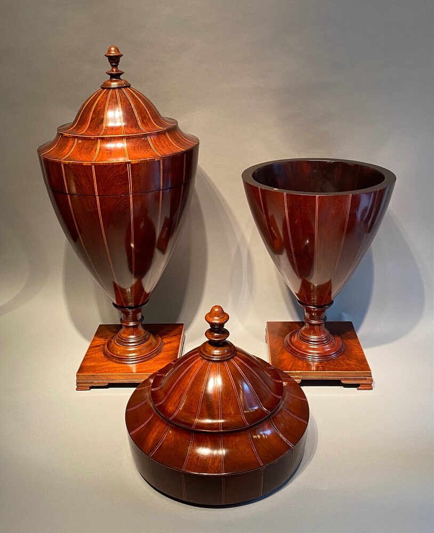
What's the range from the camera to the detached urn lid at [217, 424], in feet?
The detached urn lid at [217, 424] is at a depth of 4.8 feet.
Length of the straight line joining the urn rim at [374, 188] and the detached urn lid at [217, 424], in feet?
Measured point to point, the urn rim at [374, 188] and the detached urn lid at [217, 424] are 1.7 feet apart.
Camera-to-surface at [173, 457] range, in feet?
Judging by eye, the surface at [173, 457] is 4.8 feet from the camera.
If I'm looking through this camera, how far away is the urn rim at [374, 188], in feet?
The urn rim at [374, 188] is at a depth of 5.3 feet.
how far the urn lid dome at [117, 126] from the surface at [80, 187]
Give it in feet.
The estimated distance from the surface at [80, 187] to the urn lid dome at [117, 126] is 0.4 feet.
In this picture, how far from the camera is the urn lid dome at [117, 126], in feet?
Relative to the camera, the urn lid dome at [117, 126] sits at a depth of 5.4 feet.
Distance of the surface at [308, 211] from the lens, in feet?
The scene depth at the surface at [308, 211] is 5.3 feet.
